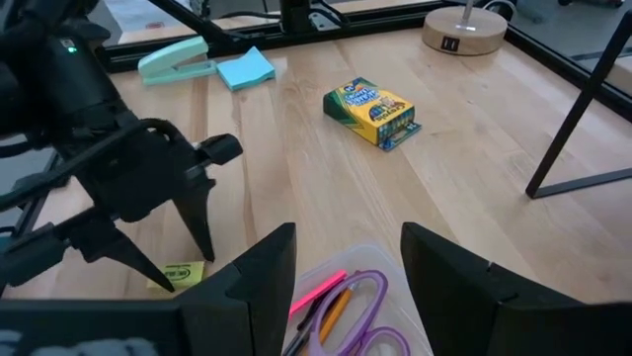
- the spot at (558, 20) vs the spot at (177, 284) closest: The spot at (177, 284).
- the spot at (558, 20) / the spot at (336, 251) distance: 312.9 cm.
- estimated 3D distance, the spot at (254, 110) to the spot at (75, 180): 23.6 cm.
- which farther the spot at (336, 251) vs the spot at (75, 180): The spot at (75, 180).
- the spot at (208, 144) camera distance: 28.2 cm.
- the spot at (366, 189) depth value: 34.9 cm.
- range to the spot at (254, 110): 46.0 cm.
